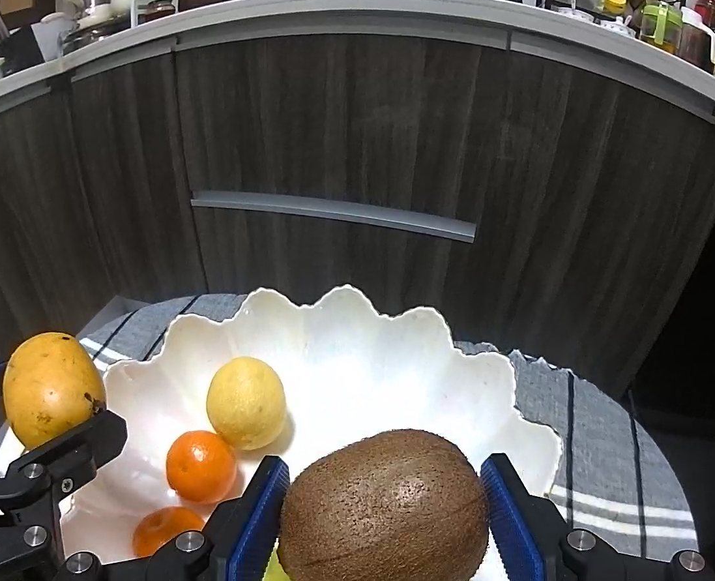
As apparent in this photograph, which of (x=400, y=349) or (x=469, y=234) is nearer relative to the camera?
(x=400, y=349)

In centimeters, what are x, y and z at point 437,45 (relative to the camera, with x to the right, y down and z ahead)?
(10.9, -37.3, 51.7)

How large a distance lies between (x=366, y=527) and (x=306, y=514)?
0.053 ft

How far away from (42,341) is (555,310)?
762 mm

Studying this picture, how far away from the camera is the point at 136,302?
105.4 cm

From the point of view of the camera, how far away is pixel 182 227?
849 millimetres

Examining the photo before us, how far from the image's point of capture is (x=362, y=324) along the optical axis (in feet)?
0.934

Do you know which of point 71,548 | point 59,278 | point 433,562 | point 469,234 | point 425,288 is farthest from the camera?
point 59,278

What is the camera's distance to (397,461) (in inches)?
3.60

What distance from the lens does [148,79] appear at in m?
0.653

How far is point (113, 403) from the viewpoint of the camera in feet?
0.717

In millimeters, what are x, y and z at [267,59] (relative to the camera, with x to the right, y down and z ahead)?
(-156, -399, 595)

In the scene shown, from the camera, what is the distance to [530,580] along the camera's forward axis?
0.057 m

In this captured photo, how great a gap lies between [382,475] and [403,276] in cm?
68.0

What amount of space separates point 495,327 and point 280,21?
2.262 feet

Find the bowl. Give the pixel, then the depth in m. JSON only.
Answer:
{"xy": [379, 349], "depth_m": 0.279}

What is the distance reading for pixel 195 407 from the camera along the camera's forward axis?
258 mm

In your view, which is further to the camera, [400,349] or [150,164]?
[150,164]
